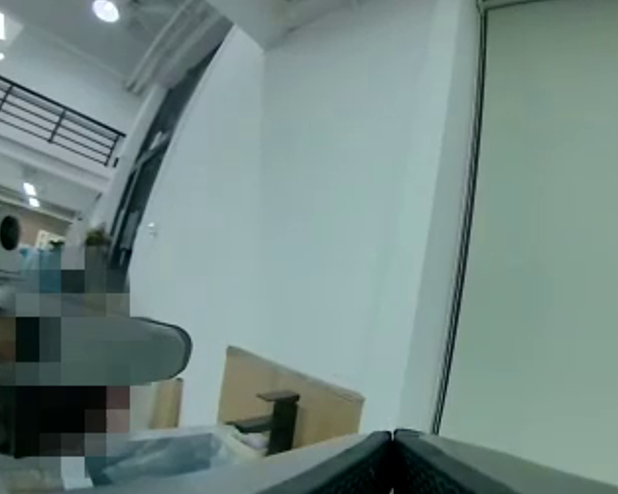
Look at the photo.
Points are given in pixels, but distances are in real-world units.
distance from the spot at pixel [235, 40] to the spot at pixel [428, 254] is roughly 320.2 centimeters
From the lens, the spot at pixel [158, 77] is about 553.2 centimeters away.
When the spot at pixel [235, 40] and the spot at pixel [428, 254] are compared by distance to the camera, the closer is the spot at pixel [428, 254].
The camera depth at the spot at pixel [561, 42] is 73.1 centimeters.
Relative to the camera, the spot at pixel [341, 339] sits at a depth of 74.1 centimeters.
